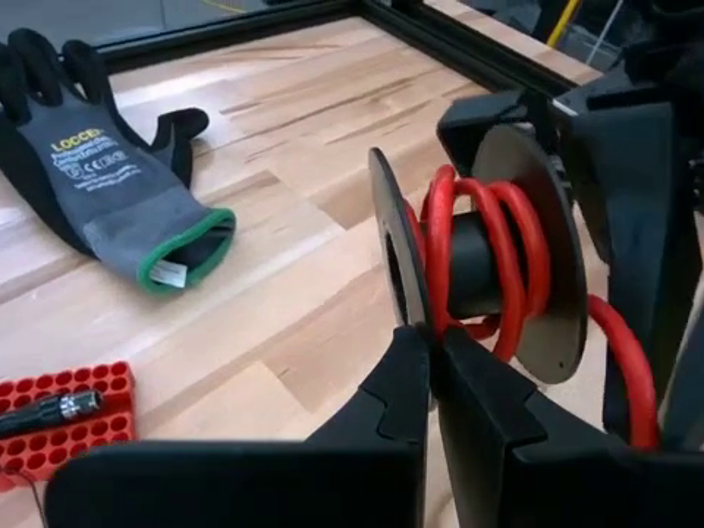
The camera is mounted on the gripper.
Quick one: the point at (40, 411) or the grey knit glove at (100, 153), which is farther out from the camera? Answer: grey knit glove at (100, 153)
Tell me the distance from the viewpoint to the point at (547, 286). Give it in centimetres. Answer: 11.4
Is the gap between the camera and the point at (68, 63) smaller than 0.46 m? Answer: yes
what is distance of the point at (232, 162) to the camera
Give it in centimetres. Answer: 37.5
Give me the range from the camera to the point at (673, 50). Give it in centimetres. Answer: 12.3
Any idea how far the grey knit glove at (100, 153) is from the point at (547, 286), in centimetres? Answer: 31.3
